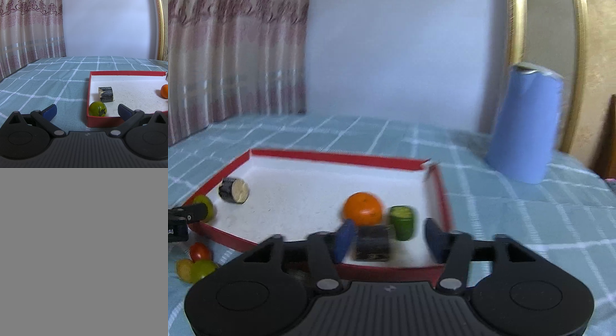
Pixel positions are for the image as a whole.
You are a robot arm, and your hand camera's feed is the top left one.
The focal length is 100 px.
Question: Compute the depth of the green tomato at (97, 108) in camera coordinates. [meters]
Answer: 0.161 meters

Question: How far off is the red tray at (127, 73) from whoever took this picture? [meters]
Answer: 0.297 meters

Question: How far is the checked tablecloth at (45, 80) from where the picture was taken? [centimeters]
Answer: 34.5 centimeters

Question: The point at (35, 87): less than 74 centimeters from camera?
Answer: yes

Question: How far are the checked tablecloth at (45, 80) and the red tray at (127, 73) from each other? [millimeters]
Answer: 298 millimeters

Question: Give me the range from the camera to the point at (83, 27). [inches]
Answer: 42.3 inches

